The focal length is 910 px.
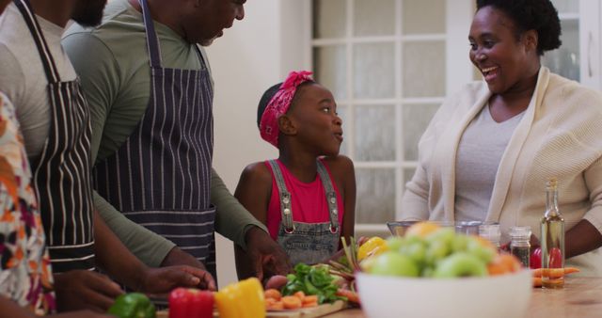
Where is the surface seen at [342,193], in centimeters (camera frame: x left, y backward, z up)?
(-13, -290, -11)

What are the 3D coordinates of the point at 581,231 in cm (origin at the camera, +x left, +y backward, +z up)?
(-81, -264, -21)

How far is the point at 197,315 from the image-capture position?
1464 millimetres

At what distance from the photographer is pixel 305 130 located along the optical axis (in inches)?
113

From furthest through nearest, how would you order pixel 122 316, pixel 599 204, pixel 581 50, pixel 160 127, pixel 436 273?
pixel 581 50, pixel 599 204, pixel 160 127, pixel 122 316, pixel 436 273

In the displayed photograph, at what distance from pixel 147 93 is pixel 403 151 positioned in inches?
118

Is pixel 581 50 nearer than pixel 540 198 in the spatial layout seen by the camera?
No

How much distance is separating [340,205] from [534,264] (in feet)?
2.27

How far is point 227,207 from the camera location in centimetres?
234

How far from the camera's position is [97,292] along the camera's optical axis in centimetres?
148

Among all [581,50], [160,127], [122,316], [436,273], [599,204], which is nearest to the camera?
[436,273]

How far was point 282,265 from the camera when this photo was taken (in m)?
2.22

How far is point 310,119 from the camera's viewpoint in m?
2.89

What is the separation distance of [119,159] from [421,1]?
3089 mm

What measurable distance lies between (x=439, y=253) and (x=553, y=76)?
6.37 ft

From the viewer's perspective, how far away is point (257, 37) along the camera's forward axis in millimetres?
4590

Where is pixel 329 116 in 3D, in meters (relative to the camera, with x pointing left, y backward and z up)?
(-0.09, -2.91, 0.14)

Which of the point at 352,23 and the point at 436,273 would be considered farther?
the point at 352,23

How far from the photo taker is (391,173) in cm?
489

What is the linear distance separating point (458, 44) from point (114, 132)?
119 inches

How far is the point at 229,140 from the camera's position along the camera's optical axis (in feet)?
15.1

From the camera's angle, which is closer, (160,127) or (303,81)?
(160,127)

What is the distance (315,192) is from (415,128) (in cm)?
215
